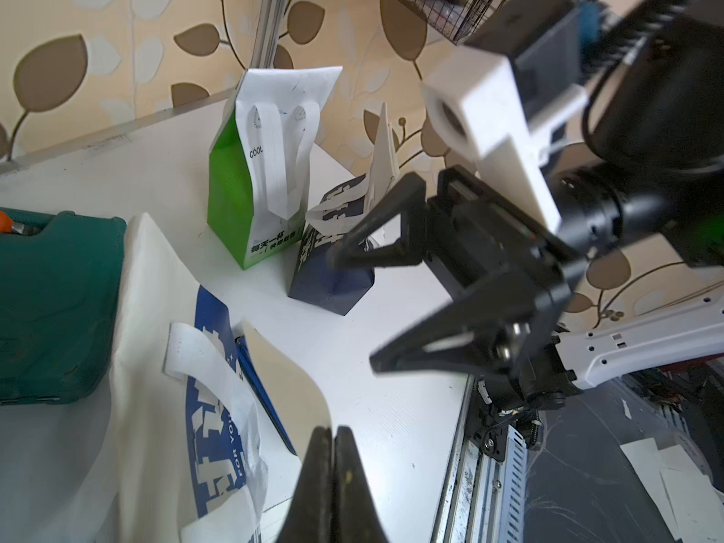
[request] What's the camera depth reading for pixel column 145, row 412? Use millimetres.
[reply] 127 millimetres
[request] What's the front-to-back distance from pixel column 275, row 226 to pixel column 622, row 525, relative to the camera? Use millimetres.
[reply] 132 millimetres
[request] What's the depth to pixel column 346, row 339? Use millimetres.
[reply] 475 millimetres
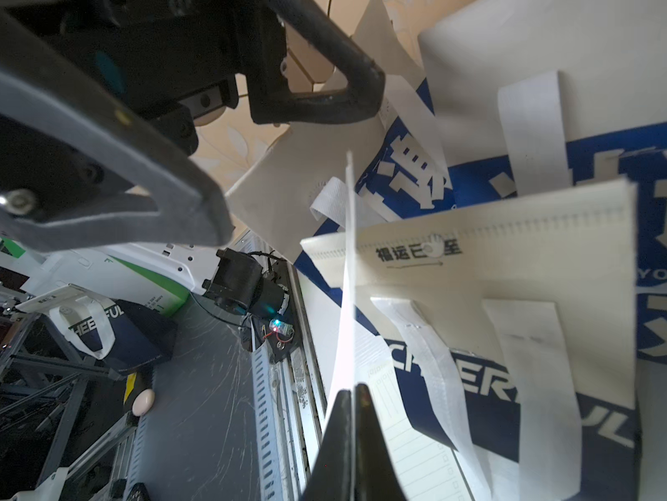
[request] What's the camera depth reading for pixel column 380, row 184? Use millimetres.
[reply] 258 millimetres
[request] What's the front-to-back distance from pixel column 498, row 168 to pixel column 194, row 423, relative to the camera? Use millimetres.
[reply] 376 millimetres
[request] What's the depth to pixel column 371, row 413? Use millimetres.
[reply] 81 millimetres
